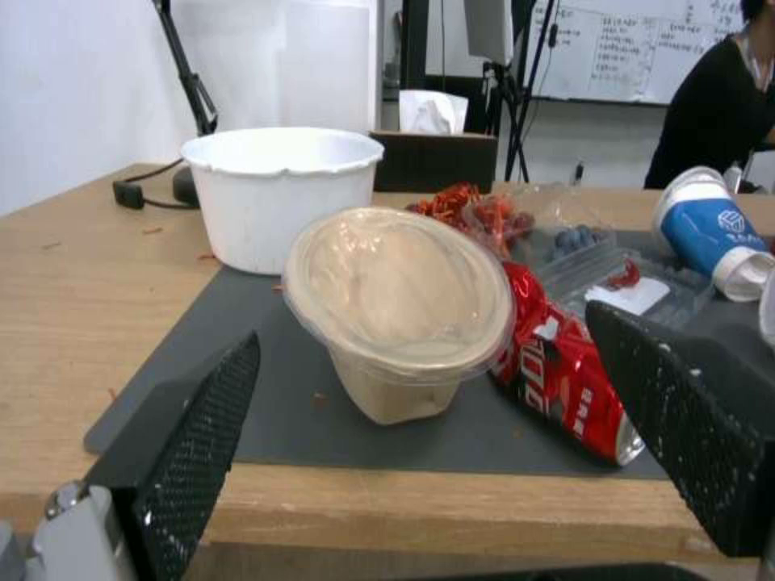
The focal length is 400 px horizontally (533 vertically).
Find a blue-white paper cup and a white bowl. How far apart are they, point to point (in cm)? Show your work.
Blue-white paper cup: at (701, 224), depth ≈ 44.4 cm
White bowl: at (270, 180), depth ≈ 36.4 cm
Offset across the image ≈ 46.6 cm
Depth offset = 44.4 - 36.4 = 8.0 cm
Straight-line distance = √(offset across the image² + depth offset²) = √(46.6² + 8.0²) = 47.3 cm
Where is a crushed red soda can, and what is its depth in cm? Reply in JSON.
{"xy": [550, 369], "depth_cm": 24.3}
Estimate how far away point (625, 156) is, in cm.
280.8
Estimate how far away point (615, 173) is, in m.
2.85
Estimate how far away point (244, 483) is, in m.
0.21
